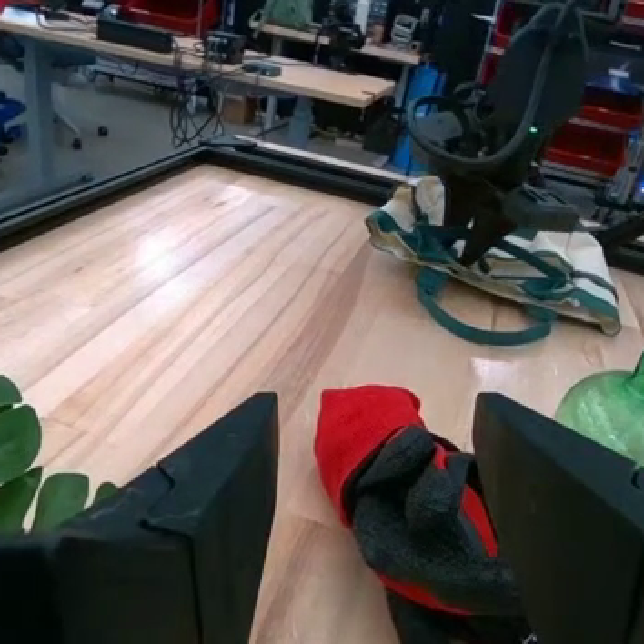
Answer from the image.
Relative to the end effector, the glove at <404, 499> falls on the right.
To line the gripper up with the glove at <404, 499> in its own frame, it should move 2.1 cm to the right and 9.5 cm down.
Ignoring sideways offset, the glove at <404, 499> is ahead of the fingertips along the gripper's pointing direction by 10.5 cm.
